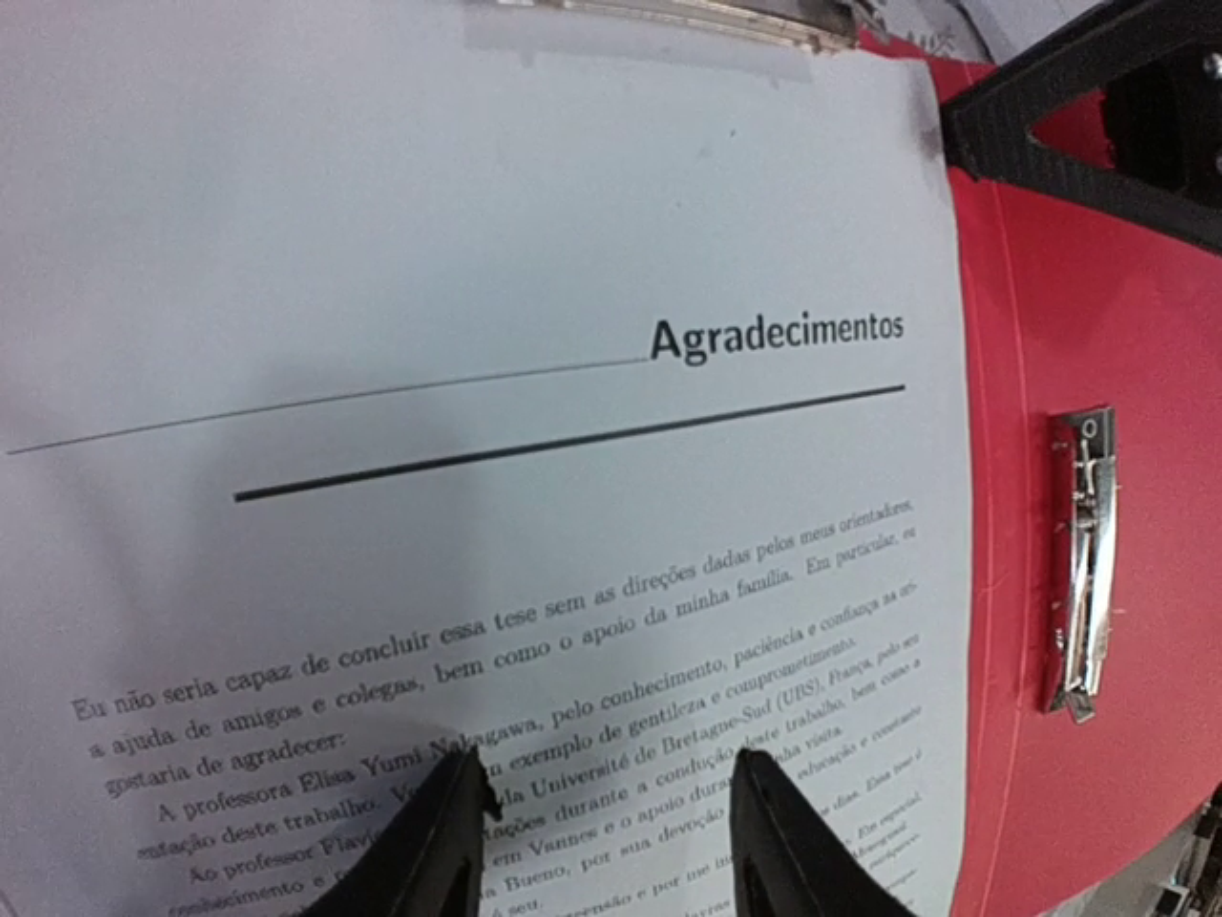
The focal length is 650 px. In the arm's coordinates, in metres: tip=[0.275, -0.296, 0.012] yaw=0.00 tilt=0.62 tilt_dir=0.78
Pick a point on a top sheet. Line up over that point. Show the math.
Top sheet: pixel (478, 287)
Spot straight below the gripper: (590, 763)
Error right in the picture: about -0.017 m
Error up in the picture: about 0.075 m
Picture right, in the arm's axes = (cos(yaw), sin(yaw)) = (cos(0.00), sin(0.00)) = (1.000, 0.000)
Picture up, in the arm's axes = (-sin(yaw), cos(yaw)) = (0.000, 1.000)
Move = error right * picture right + error up * picture up = -0.017 * (1.000, 0.000) + 0.075 * (0.000, 1.000) = (-0.017, 0.075) m
New position = tip + move = (0.275, -0.296) + (-0.017, 0.075) = (0.258, -0.221) m
Length of the move = sqrt((-0.017)^2 + 0.075^2) = 0.077 m
Lined up already (within 0.02 m)? 0.077 >= 0.02, so no
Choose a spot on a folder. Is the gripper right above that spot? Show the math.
Folder: pixel (1098, 765)
Spot straight below the gripper: (590, 763)
Error right in the picture: about 0.202 m
Error up in the picture: about -0.069 m
Picture right, in the arm's axes = (cos(yaw), sin(yaw)) = (cos(0.00), sin(0.00)) = (1.000, 0.000)
Picture up, in the arm's axes = (-sin(yaw), cos(yaw)) = (0.000, 1.000)
Move = error right * picture right + error up * picture up = 0.202 * (1.000, 0.000) + (-0.069) * (0.000, 1.000) = (0.202, -0.069) m
New position = tip + move = (0.275, -0.296) + (0.202, -0.069) = (0.477, -0.365) m
Length of the move = sqrt(0.202^2 + (-0.069)^2) = 0.213 m
Lined up (within 0.02 m)? 0.213 >= 0.02, so no
